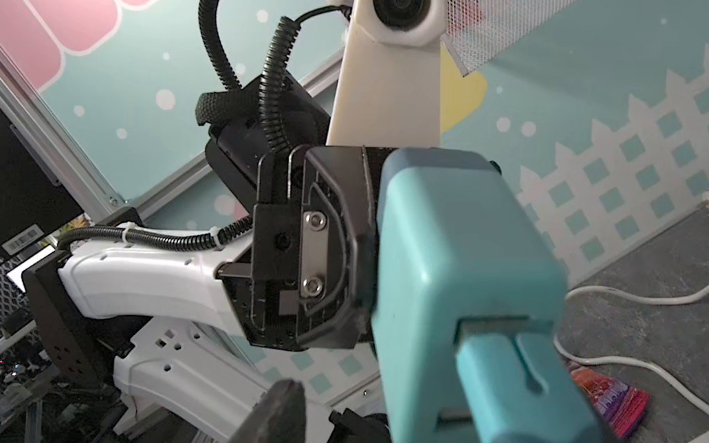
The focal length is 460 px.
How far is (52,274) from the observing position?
1.348 ft

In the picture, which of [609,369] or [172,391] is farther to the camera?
[609,369]

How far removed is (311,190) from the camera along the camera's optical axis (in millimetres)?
170

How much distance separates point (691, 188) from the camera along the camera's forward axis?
2.028 feet

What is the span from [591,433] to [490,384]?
1.5cm

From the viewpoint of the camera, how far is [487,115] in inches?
24.42

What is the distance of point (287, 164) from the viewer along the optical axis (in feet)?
0.68

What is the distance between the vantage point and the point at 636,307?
51.5 centimetres

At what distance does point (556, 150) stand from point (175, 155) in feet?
1.81

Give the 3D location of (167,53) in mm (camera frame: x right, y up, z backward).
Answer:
(-252, 219, -661)

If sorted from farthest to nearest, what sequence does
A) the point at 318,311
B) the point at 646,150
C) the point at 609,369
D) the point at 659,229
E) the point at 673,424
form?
the point at 659,229 → the point at 646,150 → the point at 609,369 → the point at 673,424 → the point at 318,311

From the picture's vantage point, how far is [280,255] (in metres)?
0.19

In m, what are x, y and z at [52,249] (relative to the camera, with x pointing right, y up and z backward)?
(-0.241, -0.017, -0.428)

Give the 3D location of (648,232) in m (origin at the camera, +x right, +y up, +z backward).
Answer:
(0.449, -0.018, -0.653)

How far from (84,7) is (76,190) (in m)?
0.24

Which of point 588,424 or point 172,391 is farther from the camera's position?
point 172,391

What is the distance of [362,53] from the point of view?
175 mm

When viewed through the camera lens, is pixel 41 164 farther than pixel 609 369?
Yes

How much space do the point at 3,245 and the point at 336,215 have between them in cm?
87.0

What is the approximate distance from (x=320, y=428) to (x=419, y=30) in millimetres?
366

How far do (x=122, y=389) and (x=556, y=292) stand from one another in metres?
0.44

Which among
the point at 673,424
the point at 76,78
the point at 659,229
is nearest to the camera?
the point at 673,424

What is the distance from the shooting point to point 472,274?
0.07 m
